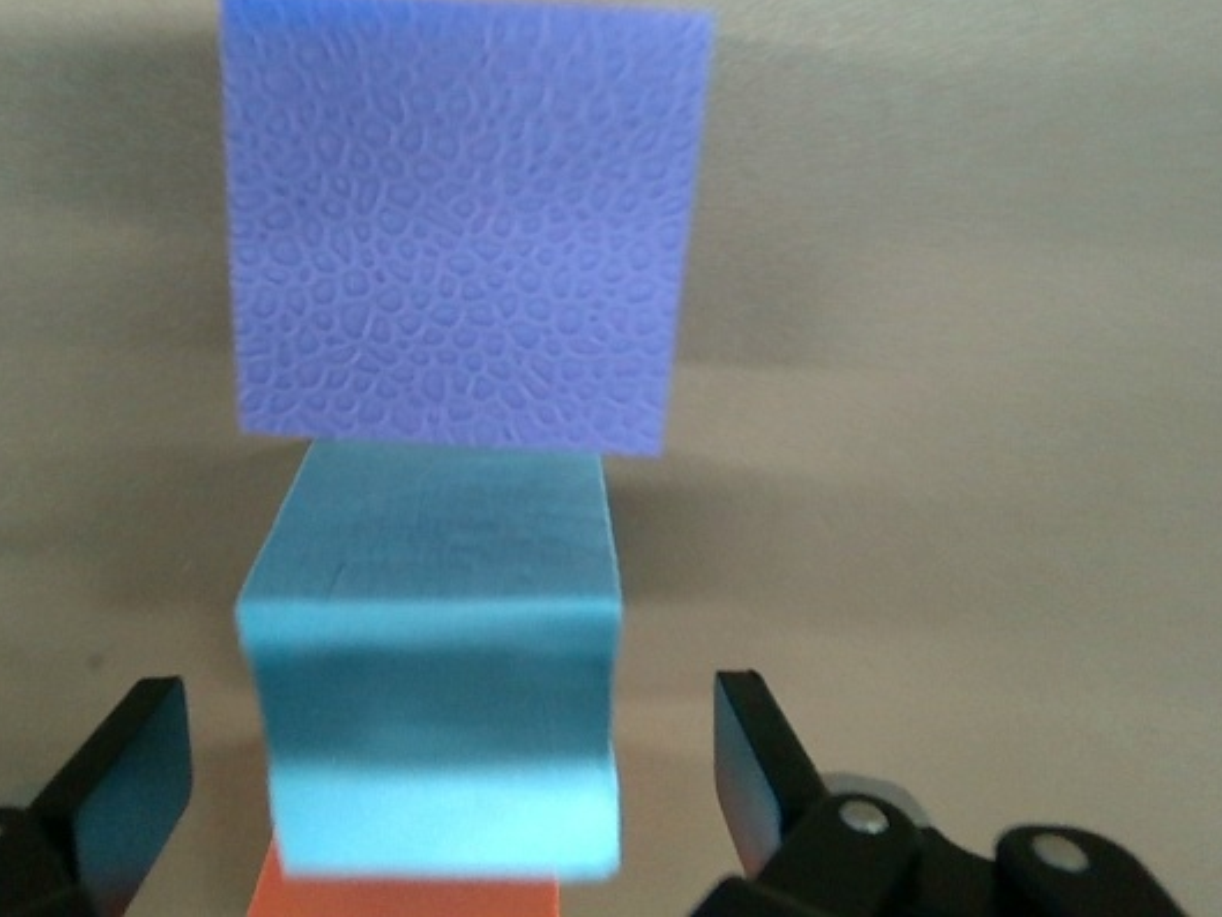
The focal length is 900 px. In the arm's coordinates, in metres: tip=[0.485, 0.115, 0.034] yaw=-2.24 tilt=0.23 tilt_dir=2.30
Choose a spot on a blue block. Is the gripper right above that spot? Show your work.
Blue block: at (437, 677)
Going straight down, the gripper lands at: (452, 691)
Offset right in the picture ~ 0.000 m
Offset up in the picture ~ 0.021 m
Picture right, in the arm's axes = (cos(yaw), sin(yaw)) = (cos(-2.24), sin(-2.24)) = (-0.620, -0.784)
Picture up, in the arm's axes = (-sin(yaw), cos(yaw)) = (0.784, -0.620)
Move = offset right * picture right + offset up * picture up = 0.000 * (-0.620, -0.784) + 0.021 * (0.784, -0.620) = (0.016, -0.013) m
New position = tip + move = (0.485, 0.115) + (0.016, -0.013) = (0.501, 0.102) m
Length of the move = sqrt(0.016**2 + (-0.013)**2) = 0.021 m
Lined up (within 0.02 m)? 0.021 >= 0.02, so no
